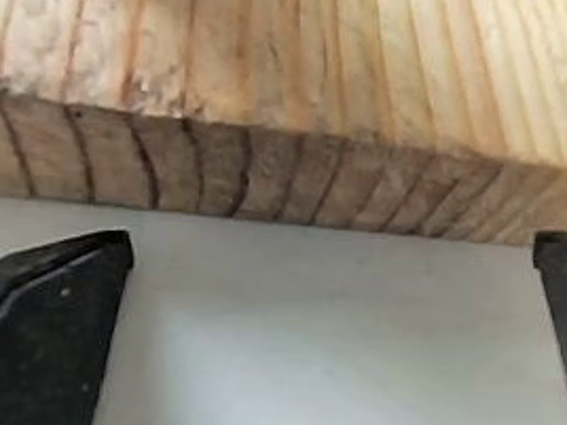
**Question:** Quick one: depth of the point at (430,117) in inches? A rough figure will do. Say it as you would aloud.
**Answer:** Three inches.

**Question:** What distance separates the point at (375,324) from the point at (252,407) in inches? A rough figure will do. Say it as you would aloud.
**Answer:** One inch.

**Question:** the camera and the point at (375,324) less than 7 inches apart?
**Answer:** Yes.

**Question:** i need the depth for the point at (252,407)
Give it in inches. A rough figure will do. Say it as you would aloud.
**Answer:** Four inches.

